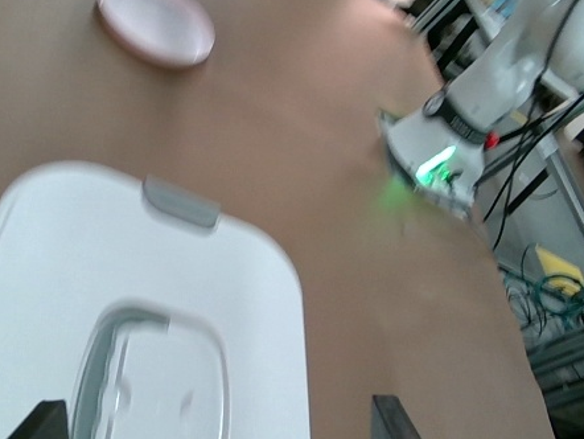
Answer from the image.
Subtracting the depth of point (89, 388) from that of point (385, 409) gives -14.6 cm.
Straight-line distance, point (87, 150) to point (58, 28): 20.6 cm.
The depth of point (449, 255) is 94.8 cm.
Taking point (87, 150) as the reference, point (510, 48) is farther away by 33.9 cm.
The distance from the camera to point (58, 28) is 65.5 cm.
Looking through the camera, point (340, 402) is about 60.4 cm away.
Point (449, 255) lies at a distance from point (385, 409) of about 84.7 cm.
